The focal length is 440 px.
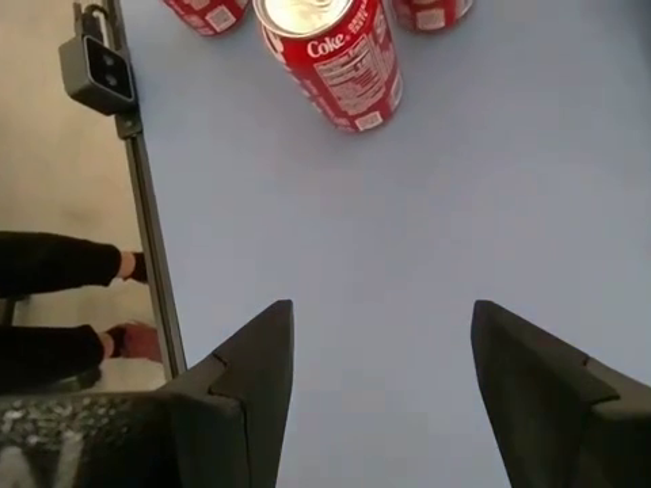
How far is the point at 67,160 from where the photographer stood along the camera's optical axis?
144.6cm

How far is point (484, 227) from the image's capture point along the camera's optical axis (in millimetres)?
286

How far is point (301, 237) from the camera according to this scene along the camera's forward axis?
325 mm

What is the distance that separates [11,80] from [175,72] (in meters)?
1.58

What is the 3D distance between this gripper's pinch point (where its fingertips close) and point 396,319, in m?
0.20

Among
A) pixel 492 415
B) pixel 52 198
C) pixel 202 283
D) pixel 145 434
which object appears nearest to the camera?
pixel 145 434

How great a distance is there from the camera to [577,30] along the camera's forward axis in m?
0.28

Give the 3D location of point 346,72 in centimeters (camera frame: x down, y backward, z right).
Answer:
(-9.0, -23.2, 1.1)

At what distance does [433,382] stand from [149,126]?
0.988ft

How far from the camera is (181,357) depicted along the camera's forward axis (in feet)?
1.13

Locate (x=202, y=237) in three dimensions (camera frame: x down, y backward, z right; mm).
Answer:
(-5, -349, -95)

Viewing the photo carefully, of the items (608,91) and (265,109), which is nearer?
(608,91)

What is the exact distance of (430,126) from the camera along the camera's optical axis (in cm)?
30.3

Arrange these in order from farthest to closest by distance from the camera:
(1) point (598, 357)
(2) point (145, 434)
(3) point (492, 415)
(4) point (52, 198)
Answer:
(4) point (52, 198) > (1) point (598, 357) > (3) point (492, 415) > (2) point (145, 434)

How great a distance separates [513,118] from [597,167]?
61 millimetres

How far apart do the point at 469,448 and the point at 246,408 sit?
0.25m

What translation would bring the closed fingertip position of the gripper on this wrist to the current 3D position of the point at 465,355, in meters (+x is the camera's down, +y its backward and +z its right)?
(0.053, -0.173, 0.075)

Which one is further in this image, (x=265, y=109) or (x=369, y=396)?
(x=265, y=109)

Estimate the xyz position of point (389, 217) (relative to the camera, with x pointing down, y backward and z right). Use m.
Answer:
(-0.018, -0.306, 0.045)

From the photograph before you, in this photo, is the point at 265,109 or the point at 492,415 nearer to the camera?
the point at 492,415

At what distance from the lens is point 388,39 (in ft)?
0.80

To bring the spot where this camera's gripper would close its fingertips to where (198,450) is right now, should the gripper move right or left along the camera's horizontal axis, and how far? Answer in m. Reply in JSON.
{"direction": "left", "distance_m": 0.031}

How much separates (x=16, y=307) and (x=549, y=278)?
5.266ft

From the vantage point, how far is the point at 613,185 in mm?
263

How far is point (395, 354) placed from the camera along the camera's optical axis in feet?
0.97

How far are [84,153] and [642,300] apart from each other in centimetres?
154.2

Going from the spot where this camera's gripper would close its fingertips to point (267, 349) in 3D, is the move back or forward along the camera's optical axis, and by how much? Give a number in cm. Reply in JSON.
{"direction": "back", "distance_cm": 3.0}
